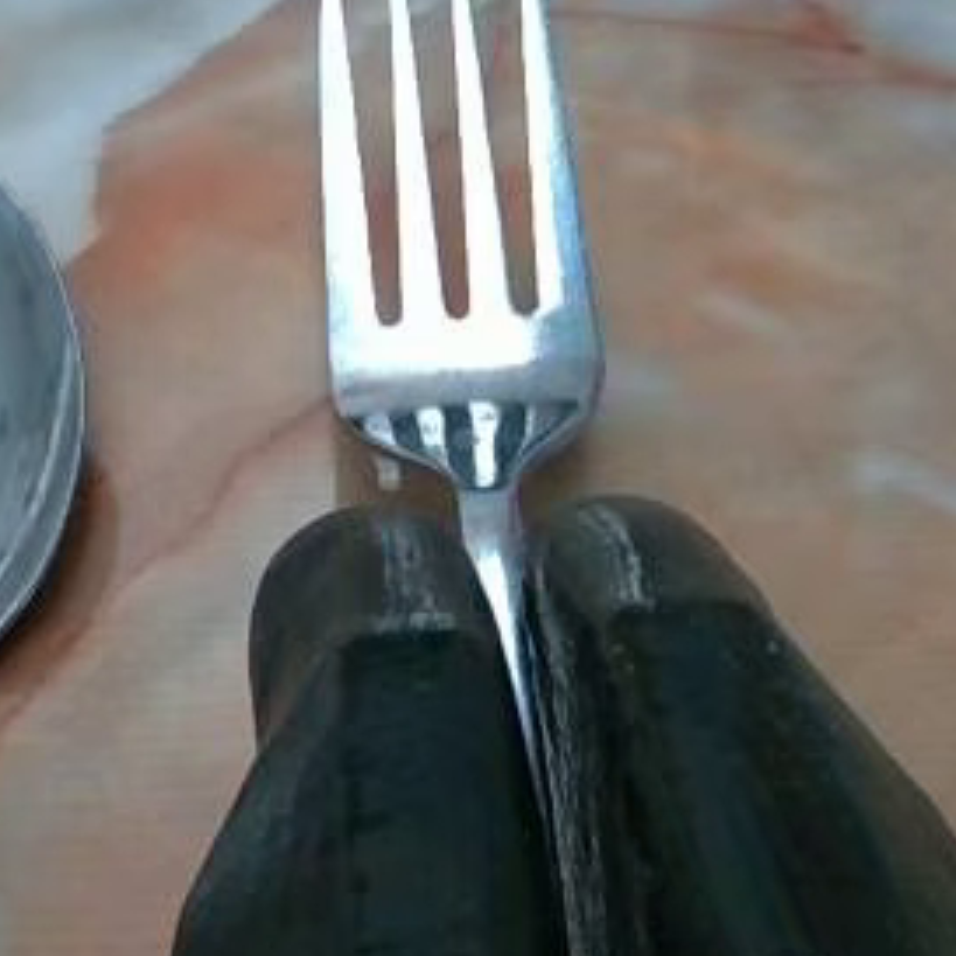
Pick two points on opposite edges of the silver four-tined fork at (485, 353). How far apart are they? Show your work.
True size ~ 2.6 cm
Edge pixels: (334, 373), (595, 340)
Size in the image = sqrt((595 - 334)**2 + (373 - 340)**2) = 263 px
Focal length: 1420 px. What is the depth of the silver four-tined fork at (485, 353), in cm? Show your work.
Depth = focal length * true size / size in the image = 1420 * 2.6 / 263 = 14.0 cm
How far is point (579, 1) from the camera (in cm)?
17.9
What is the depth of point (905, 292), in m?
0.141
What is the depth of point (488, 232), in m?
0.147
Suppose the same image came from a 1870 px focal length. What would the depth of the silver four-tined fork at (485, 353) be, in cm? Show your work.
Depth = focal length * true size / size in the image = 1870 * 2.6 / 263 = 18.5 cm
